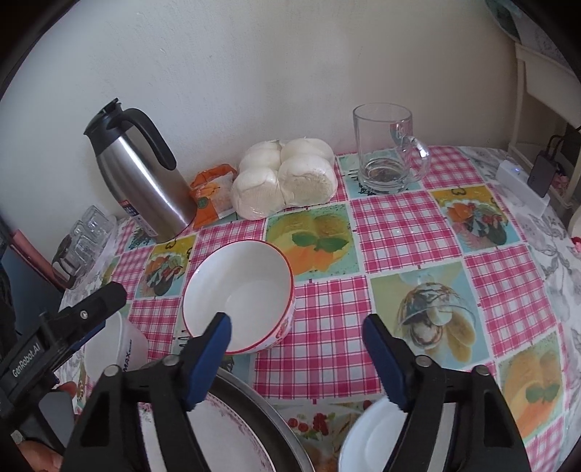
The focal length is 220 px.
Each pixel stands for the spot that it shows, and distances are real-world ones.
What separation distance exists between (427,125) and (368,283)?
1.207 feet

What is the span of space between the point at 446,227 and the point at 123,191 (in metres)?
0.484

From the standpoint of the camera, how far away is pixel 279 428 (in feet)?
0.384

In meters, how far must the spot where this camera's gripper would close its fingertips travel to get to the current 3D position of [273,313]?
0.101

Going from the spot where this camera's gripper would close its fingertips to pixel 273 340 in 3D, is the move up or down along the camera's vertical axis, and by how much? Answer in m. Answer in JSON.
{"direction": "down", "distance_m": 0.033}

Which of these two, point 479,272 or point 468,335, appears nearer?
point 468,335

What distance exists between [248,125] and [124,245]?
396mm

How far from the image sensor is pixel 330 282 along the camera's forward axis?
0.240m

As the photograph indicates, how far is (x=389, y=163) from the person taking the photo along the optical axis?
0.259m

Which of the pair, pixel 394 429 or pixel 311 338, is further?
pixel 311 338

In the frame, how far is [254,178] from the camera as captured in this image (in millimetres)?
274

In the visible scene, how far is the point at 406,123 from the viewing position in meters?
0.208

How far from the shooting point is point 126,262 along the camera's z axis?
38.0 centimetres

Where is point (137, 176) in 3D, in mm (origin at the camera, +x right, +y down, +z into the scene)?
(-252, -127, 275)

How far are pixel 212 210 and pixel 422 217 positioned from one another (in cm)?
30.9

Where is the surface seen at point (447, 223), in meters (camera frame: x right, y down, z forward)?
(0.196, -0.042, 0.237)

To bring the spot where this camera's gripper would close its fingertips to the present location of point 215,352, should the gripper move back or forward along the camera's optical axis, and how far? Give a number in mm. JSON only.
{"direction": "back", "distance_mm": 44}

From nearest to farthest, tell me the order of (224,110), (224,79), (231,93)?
(224,79)
(231,93)
(224,110)

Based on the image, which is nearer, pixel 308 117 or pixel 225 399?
pixel 225 399

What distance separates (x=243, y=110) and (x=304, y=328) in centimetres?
37.9

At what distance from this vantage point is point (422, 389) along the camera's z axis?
53 millimetres

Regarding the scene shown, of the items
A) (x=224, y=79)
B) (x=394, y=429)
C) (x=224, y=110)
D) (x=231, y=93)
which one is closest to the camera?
(x=394, y=429)

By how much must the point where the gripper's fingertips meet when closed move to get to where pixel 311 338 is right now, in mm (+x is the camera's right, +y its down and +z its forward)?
(15, 45, 80)

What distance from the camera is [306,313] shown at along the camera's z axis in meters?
0.227

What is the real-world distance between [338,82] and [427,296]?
1.191 feet

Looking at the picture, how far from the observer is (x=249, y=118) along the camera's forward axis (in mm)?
355

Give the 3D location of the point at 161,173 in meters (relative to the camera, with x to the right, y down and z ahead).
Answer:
(-0.223, -0.138, 0.305)
